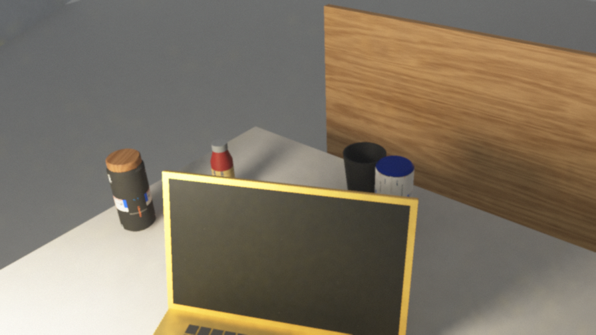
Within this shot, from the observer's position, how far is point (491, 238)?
3.203 feet

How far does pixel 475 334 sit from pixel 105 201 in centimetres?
204.2

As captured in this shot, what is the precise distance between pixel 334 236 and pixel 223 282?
0.187 meters

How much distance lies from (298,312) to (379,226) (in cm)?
17.8

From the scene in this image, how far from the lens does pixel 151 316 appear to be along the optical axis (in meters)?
0.857

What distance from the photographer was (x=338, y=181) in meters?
1.147

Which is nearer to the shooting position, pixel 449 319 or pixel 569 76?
pixel 449 319

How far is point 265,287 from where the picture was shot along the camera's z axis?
800 mm

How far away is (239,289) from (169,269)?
0.366ft

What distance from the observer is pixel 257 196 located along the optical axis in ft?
2.508

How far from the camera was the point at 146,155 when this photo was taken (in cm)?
283.8

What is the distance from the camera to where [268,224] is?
772 mm

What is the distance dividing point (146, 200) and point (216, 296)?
0.276 meters

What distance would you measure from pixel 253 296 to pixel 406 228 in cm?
24.6

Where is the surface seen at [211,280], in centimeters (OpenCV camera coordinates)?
(-12.7, 16.6, 82.1)

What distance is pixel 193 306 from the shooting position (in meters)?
0.841

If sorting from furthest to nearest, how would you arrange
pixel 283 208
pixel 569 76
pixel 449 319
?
pixel 569 76, pixel 449 319, pixel 283 208

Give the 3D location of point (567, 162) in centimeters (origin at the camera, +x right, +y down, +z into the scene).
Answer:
(58.1, -1.1, 121.0)

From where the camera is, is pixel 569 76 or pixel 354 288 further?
pixel 569 76

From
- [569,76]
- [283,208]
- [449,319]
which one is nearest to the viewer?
[283,208]

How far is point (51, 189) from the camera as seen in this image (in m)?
2.612

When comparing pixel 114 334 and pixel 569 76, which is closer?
pixel 114 334

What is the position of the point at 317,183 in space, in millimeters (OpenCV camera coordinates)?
(40, 32, 1146)
